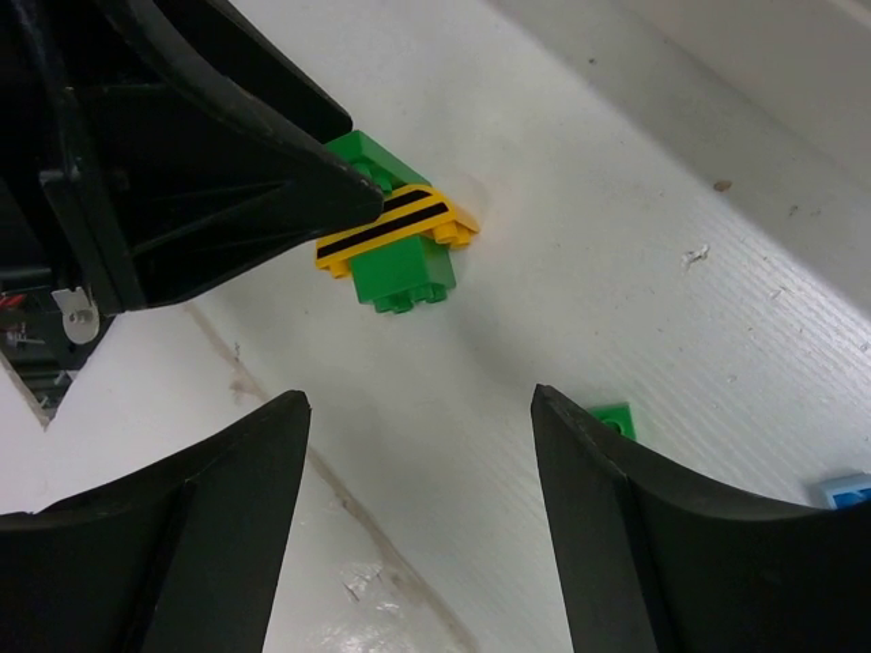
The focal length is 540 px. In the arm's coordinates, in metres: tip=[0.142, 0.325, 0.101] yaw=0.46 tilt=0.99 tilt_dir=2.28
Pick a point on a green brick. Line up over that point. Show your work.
Green brick: at (410, 271)
Going straight down, the gripper lands at: (495, 388)
Gap right in the picture ≈ -0.023 m
Gap up in the picture ≈ 0.045 m
Picture right, in the arm's axes = (cos(yaw), sin(yaw)) = (cos(0.46), sin(0.46)) = (0.896, 0.444)
Picture up, in the arm's axes = (-sin(yaw), cos(yaw)) = (-0.444, 0.896)
Move = gap right × picture right + gap up × picture up = -0.023 × (0.896, 0.444) + 0.045 × (-0.444, 0.896) = (-0.041, 0.030) m
Target = tip + move = (0.142, 0.325) + (-0.041, 0.030) = (0.101, 0.355) m
Distance to move = √((-0.041)² + 0.030²) = 0.051 m
Lined up before the move (within 0.02 m)? 0.051 ≥ 0.02, so no
